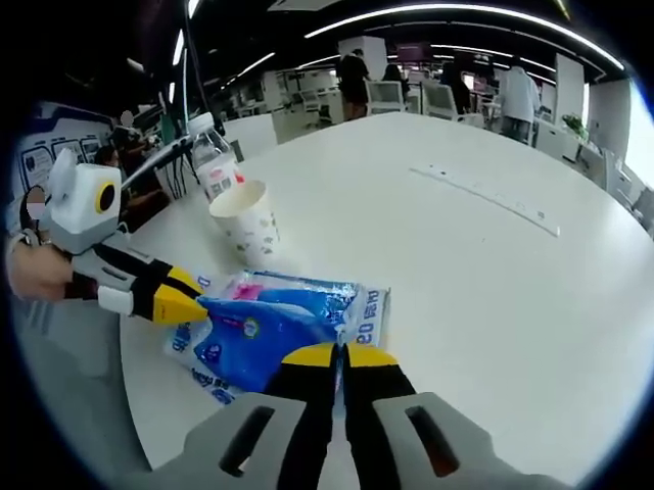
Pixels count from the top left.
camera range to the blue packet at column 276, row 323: 0.14 m.
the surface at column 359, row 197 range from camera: 0.31 m.
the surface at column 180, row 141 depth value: 0.37 m.
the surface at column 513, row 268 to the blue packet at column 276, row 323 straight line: 0.24 m.
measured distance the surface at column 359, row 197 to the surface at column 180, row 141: 0.45 m.
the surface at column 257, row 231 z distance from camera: 0.20 m.
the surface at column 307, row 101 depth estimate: 3.92 m.
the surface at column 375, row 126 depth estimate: 0.65 m.
